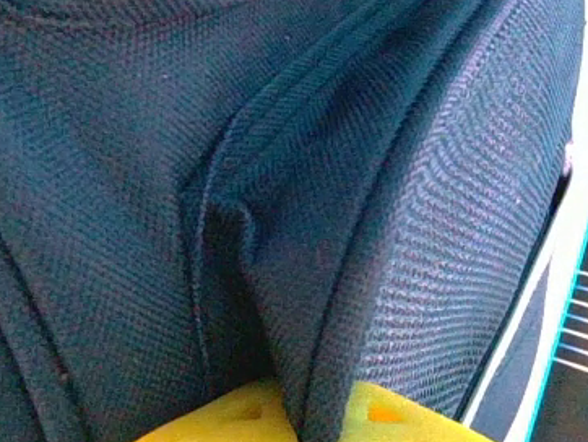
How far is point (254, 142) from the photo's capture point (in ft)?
0.317

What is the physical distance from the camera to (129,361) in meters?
0.088

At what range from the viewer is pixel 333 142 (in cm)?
9.1

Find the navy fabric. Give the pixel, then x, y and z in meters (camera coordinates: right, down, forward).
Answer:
(327,285), at (0.004, 0.008, 0.078)

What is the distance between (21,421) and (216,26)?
6.0 centimetres

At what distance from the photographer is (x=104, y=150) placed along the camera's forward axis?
0.272 ft

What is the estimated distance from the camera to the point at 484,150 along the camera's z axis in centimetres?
10.2

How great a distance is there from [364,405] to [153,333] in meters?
0.030

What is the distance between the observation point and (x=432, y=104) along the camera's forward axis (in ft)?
0.285

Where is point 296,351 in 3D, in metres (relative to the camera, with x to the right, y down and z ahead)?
(0.000, 0.016, 0.078)

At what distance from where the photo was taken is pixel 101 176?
0.083m

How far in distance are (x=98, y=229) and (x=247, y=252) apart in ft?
0.067

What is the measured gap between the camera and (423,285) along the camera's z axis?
9.8cm

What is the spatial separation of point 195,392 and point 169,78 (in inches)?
1.77

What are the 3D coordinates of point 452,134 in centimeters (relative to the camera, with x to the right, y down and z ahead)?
(2.3, -1.2, 9.0)
